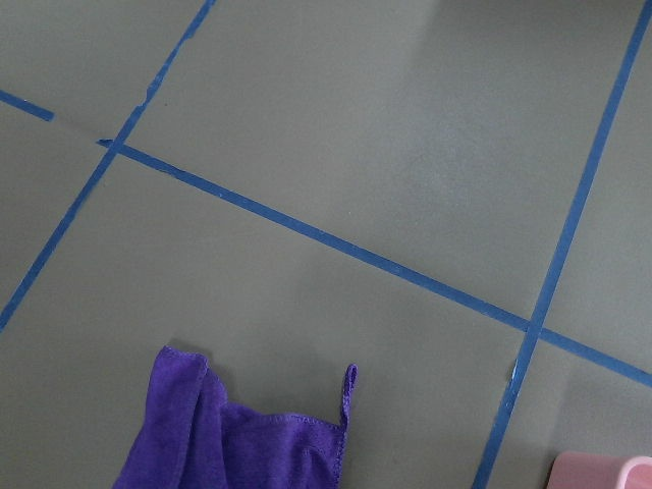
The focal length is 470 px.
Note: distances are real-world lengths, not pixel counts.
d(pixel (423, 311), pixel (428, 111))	0.186 meters
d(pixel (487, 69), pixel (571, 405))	0.306 meters
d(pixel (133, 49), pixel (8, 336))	0.288 meters
